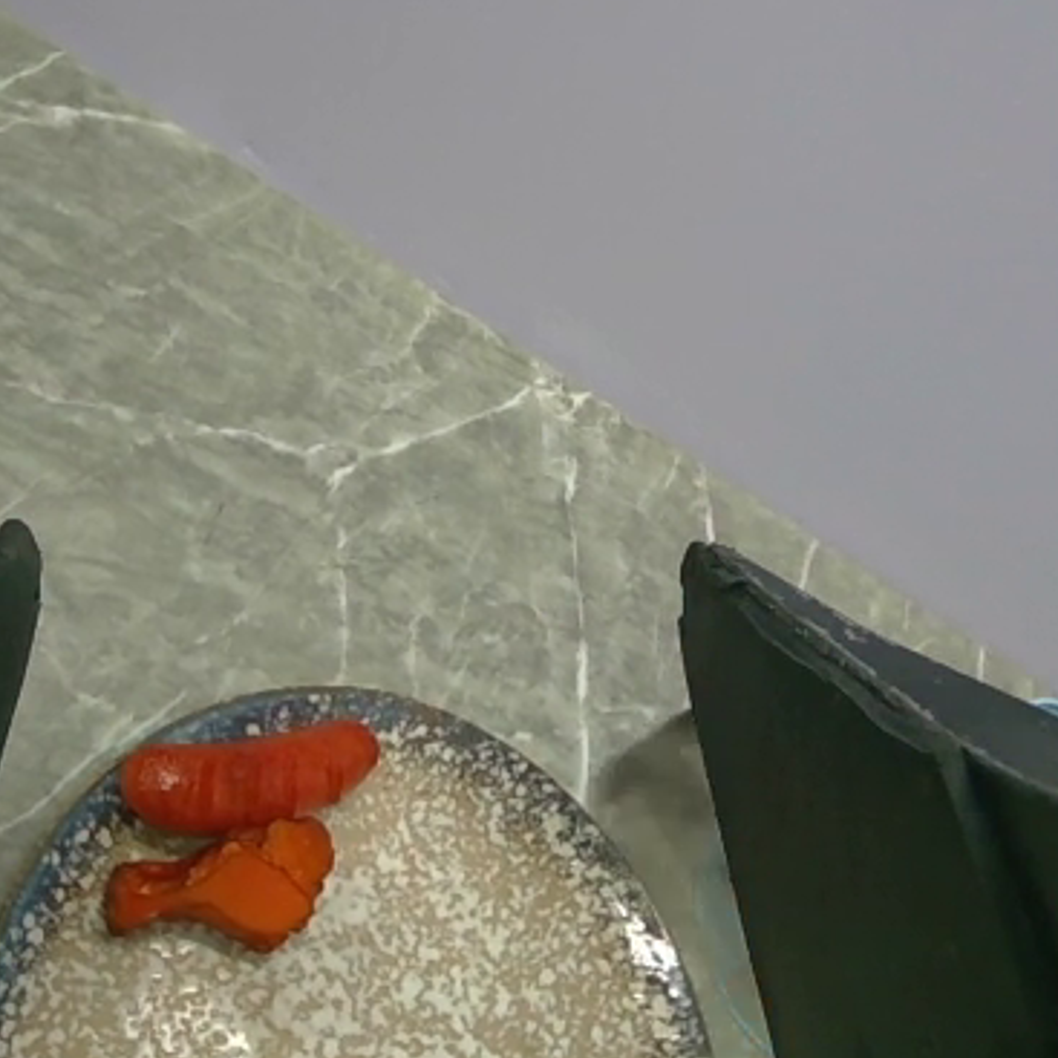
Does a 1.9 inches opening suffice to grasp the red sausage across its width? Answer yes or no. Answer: Yes
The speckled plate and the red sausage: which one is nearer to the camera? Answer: The red sausage
